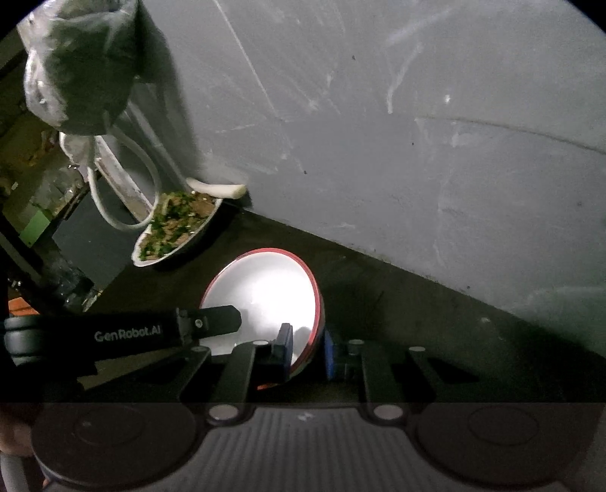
1. Please tell me the depth of point (351, 192) as seen from the camera. Use cm. Just the number.
23.2
2. What is the distance between the camera and point (353, 327) (cm)? Just the number.
22.7
3. How far is point (506, 67) from where the picture was taken (cm)? Just the number.
7.7
